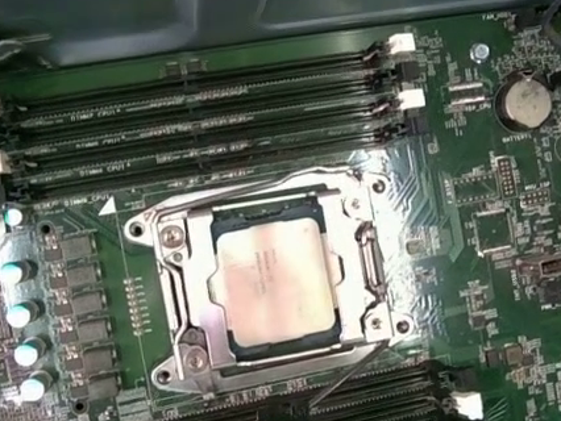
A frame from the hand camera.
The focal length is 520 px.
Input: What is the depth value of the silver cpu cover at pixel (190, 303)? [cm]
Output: ~18.8 cm
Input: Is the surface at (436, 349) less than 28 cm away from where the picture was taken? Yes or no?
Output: yes
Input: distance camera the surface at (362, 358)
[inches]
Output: ~8.0 in
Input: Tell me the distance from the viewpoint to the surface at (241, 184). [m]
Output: ~0.196 m
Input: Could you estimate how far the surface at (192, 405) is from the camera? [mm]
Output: ~192 mm
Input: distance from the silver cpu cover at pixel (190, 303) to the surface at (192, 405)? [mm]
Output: ~40 mm
